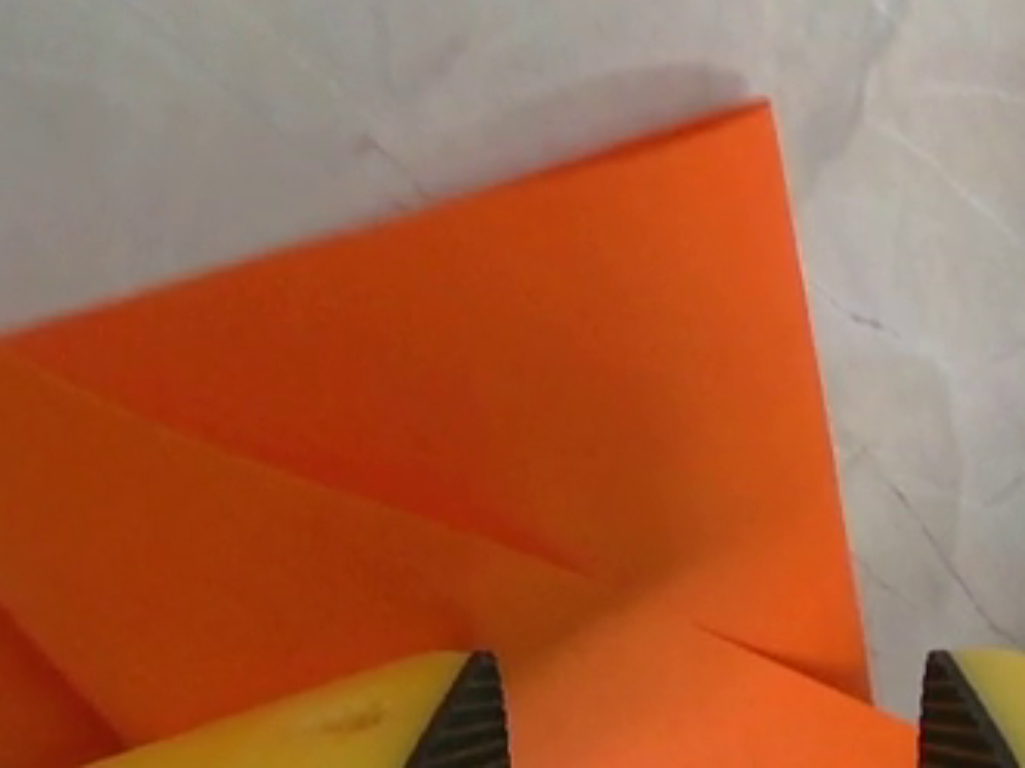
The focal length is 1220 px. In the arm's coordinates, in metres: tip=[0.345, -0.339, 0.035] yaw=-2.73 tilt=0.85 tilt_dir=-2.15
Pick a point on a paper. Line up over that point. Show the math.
Paper: at (500, 404)
Going straight down, the gripper lands at: (575, 657)
Offset right in the picture: about -0.007 m
Offset up in the picture: about 0.023 m
Picture right, in the arm's axes = (cos(yaw), sin(yaw)) = (cos(-2.73), sin(-2.73)) = (-0.916, -0.400)
Picture up, in the arm's axes = (-sin(yaw), cos(yaw)) = (0.400, -0.916)
Move = offset right * picture right + offset up * picture up = -0.007 * (-0.916, -0.400) + 0.023 * (0.400, -0.916) = (0.016, -0.018) m
New position = tip + move = (0.345, -0.339) + (0.016, -0.018) = (0.361, -0.357) m
Length of the move = sqrt(0.016^2 + (-0.018)^2) = 0.024 m
Lined up before moving (within 0.02 m)? 0.024 >= 0.02, so no
